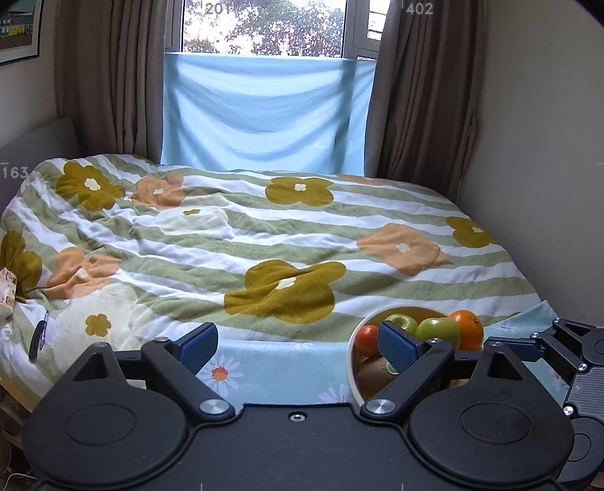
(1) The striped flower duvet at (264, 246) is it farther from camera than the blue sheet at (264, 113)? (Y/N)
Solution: N
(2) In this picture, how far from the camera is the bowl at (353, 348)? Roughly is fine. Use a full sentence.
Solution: Along the camera's viewing axis, the bowl at (353, 348) is 31 cm out.
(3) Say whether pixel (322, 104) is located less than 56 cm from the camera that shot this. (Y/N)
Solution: N
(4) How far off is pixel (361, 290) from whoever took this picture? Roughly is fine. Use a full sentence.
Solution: Pixel (361, 290) has a depth from the camera of 68 cm.
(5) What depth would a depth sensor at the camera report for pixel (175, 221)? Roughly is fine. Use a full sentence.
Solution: Relative to the camera, pixel (175, 221) sits at a depth of 88 cm.
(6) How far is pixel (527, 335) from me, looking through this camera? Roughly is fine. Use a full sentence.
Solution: The z-distance from the camera to pixel (527, 335) is 35 cm.
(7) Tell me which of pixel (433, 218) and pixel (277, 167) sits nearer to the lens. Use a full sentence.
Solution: Weighing pixel (433, 218) against pixel (277, 167) for camera distance, the nearer is pixel (433, 218).
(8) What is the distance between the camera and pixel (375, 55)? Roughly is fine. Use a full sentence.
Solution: In this image, the depth of pixel (375, 55) is roughly 114 cm.
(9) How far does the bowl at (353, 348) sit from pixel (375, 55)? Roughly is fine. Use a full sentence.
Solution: The direct distance between pixel (375, 55) and the bowl at (353, 348) works out to 149 cm.
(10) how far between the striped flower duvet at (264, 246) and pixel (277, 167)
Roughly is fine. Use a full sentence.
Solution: The real-world distance between the striped flower duvet at (264, 246) and pixel (277, 167) is approximately 81 cm.
